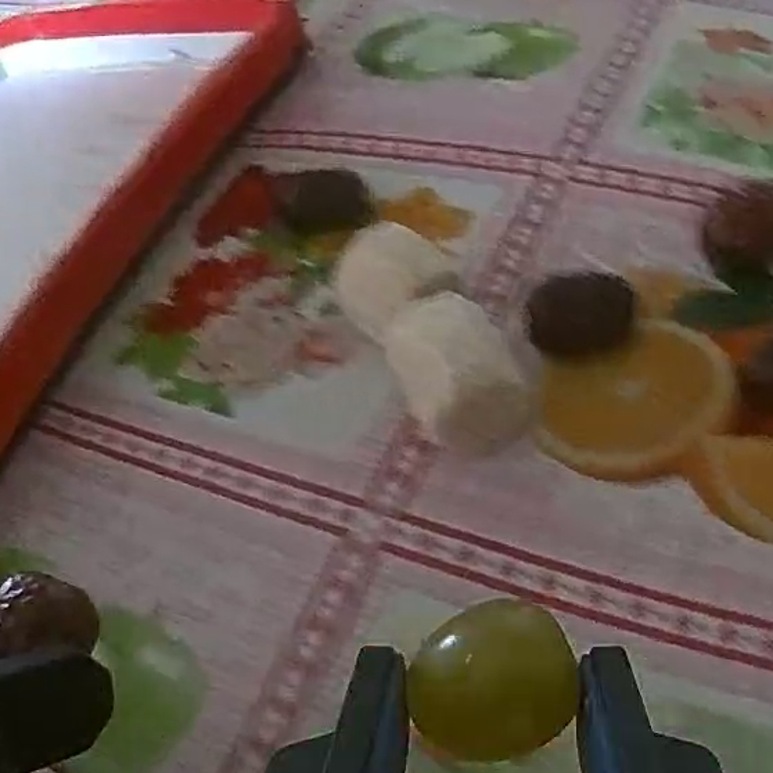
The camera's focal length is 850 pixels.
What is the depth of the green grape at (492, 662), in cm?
12.0
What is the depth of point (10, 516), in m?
0.198
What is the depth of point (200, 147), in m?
0.248
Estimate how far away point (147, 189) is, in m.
0.230
